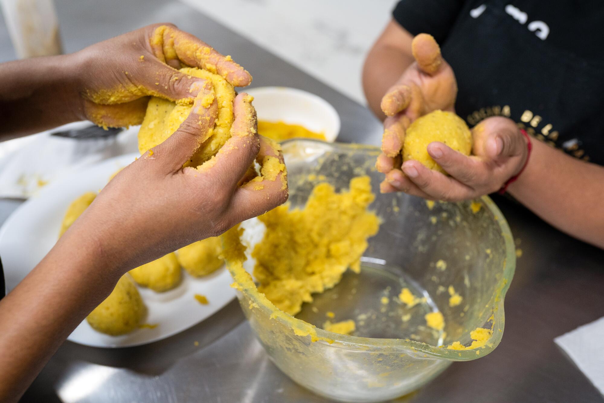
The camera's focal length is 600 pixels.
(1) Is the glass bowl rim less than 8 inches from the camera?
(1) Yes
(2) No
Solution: (2) No
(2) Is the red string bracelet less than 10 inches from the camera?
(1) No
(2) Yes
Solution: (1) No
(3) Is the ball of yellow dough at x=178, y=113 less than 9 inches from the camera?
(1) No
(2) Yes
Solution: (1) No
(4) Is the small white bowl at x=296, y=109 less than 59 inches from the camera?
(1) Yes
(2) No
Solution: (1) Yes
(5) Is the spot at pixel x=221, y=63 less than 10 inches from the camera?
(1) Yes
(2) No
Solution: (2) No
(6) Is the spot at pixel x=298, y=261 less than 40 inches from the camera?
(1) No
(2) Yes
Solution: (2) Yes
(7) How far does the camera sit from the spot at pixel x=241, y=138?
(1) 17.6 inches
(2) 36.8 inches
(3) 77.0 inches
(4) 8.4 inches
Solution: (1) 17.6 inches
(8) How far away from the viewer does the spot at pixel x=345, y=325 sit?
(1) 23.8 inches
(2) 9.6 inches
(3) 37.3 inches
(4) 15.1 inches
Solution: (1) 23.8 inches
